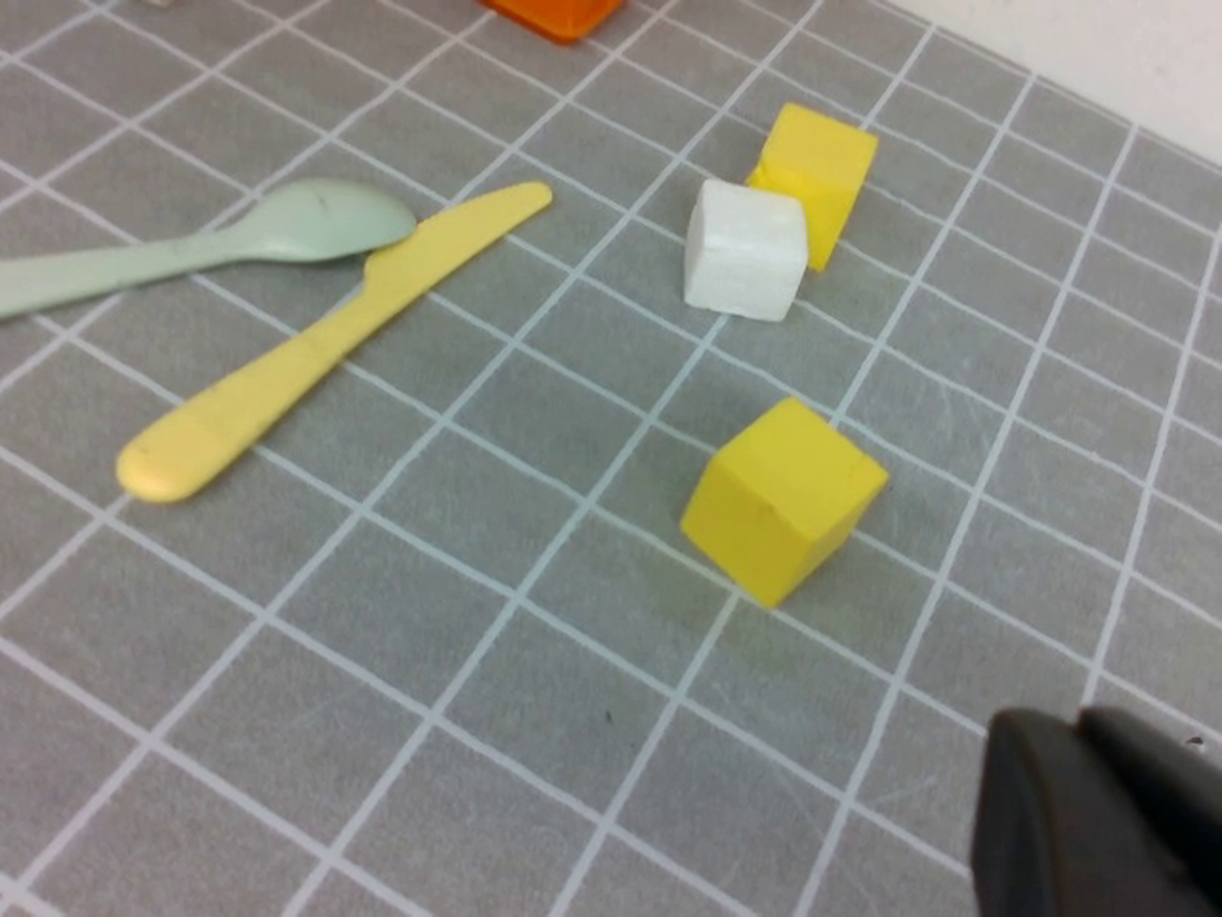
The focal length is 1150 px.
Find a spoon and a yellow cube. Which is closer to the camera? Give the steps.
Spoon: pixel (316, 218), depth ≈ 35.7 cm
Yellow cube: pixel (783, 495), depth ≈ 29.8 cm
Comparison: 29.8 < 35.7
Closer to the camera: yellow cube
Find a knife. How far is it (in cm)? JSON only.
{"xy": [201, 438], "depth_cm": 30.2}
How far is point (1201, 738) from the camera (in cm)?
32.5
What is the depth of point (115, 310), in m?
0.331
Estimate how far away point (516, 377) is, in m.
0.349
